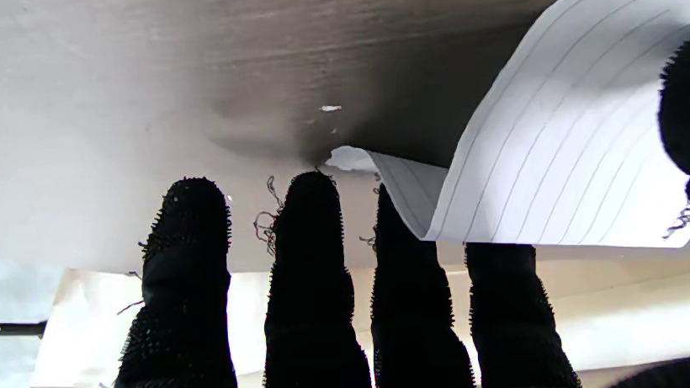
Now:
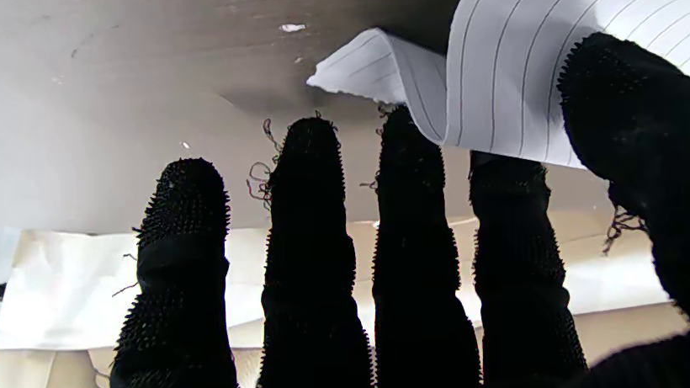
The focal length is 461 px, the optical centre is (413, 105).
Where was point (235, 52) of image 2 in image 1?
[279, 127]
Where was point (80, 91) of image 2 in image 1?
[145, 155]
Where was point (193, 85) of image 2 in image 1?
[241, 151]
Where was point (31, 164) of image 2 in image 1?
[90, 213]
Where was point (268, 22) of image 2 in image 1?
[308, 105]
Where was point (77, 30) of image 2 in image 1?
[153, 112]
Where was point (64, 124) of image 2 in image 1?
[126, 180]
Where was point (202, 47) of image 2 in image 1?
[252, 123]
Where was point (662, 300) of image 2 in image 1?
out of view
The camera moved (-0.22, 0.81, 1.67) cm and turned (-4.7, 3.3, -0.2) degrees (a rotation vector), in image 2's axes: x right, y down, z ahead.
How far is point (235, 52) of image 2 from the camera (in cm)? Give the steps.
Same point in image 1: (279, 127)
Lens distortion: small
Without the rotation = (279, 127) rotated by (4.7, -3.3, 0.2) degrees = (250, 89)
Shift in y = 89 − 52 = 37 px
Pixels from centre = 89 − 105 = -16 px
Depth = (focal length × move down − pixels from centre × move ahead) / shift = (461 × 0.81 − (-16) × 1.67) / 37 = (373.41 − (-26.72)) / 37 = 400.13 / 37 = 10.8 cm
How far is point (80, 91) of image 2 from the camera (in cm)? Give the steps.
Same point in image 1: (145, 155)
Lens distortion: small
Without the rotation = (145, 155) rotated by (4.7, -3.3, 0.2) degrees = (110, 117)
Shift in x = 110 − 80 = 30 px
Pixels from centre = 110 − 413 = -303 px
Depth = (focal length × move right − pixels from centre × move ahead) / shift = (461 × (-0.22) − (-303) × 1.67) / 30 = (-101.42 − (-506.01)) / 30 = 404.59 / 30 = 13.5 cm
